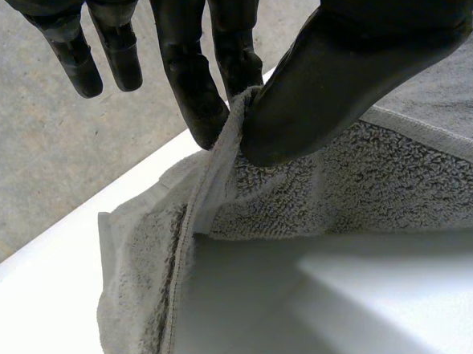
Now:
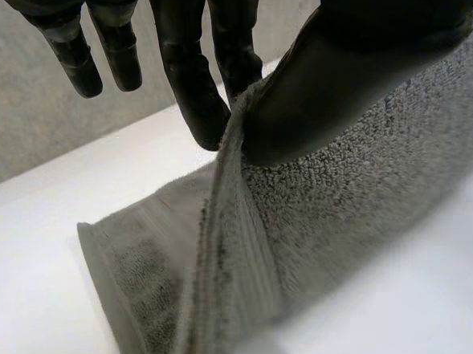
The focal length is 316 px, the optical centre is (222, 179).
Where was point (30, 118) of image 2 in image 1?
[62, 160]
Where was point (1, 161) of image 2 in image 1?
[40, 209]
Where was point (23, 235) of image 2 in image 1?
[66, 275]
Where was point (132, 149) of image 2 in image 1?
[166, 168]
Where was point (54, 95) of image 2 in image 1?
[80, 132]
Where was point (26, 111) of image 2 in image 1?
[57, 154]
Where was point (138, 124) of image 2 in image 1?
[168, 145]
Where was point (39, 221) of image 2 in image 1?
[81, 258]
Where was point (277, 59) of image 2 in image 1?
hidden
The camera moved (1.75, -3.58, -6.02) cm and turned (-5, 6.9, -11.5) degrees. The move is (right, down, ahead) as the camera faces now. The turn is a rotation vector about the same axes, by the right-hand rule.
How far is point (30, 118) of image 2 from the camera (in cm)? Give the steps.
Match in image 1: (62, 160)
Lens distortion: small
Corrected for the turn = (62, 160) rotated by (5, -6.9, 11.5) degrees = (19, 91)
Parallax in y = 91 - 118 = -27 px
Pixels from centre = 91 - 179 = -88 px
Depth = (focal length · move down - pixels from centre · move ahead) / parallax = (316 · (-3.58) - (-88) · (-6.02)) / (-27) = (-1131.28 - 529.76) / (-27) = -1661.04 / (-27) = 61.5 cm
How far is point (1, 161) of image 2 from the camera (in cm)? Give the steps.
Match in image 1: (40, 209)
Lens distortion: small
Corrected for the turn = (40, 209) rotated by (5, -6.9, 11.5) degrees = (-14, 139)
Parallax in y = 139 - 161 = -22 px
Pixels from centre = 139 - 179 = -40 px
Depth = (focal length · move down - pixels from centre · move ahead) / parallax = (316 · (-3.58) - (-40) · (-6.02)) / (-22) = (-1131.28 - 240.8) / (-22) = -1372.08 / (-22) = 62.4 cm
